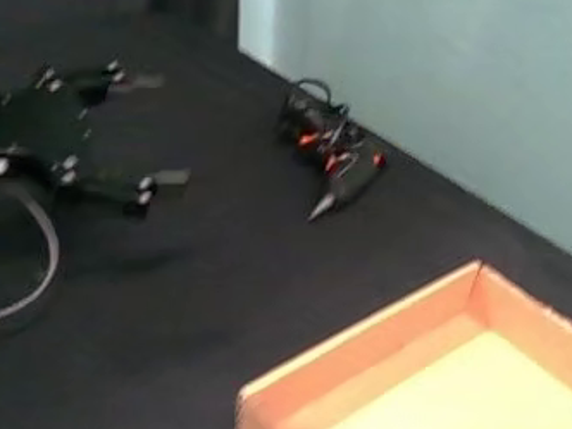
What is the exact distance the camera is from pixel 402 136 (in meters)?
1.039

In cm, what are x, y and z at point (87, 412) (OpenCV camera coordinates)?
(-11.0, 11.0, 36.5)

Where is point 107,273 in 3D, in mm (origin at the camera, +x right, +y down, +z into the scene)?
(-123, 41, 462)

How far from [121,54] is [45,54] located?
8.1cm

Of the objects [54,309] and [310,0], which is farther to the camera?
[310,0]

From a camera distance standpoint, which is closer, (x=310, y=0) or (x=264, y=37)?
(x=310, y=0)

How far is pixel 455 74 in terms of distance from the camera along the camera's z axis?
0.932 meters

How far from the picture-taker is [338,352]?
383 mm

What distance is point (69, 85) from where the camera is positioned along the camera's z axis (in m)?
0.404

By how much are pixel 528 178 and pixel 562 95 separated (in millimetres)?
116

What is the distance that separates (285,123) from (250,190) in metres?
0.081

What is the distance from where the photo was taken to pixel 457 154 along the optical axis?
0.965 meters

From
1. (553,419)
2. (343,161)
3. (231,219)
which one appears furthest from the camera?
(343,161)

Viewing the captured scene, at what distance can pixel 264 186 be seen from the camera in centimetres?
57.8

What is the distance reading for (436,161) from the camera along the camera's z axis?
3.276 ft

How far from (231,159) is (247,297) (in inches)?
7.20

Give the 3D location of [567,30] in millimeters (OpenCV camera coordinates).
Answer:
(317, -206, 793)

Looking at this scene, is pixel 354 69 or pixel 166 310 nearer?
pixel 166 310

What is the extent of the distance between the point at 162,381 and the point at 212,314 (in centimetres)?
6.6

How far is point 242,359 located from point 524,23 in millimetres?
609

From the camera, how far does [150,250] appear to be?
48.8 cm

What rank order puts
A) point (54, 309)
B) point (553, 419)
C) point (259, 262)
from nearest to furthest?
point (553, 419) → point (54, 309) → point (259, 262)

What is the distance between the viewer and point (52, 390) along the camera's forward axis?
0.374 m
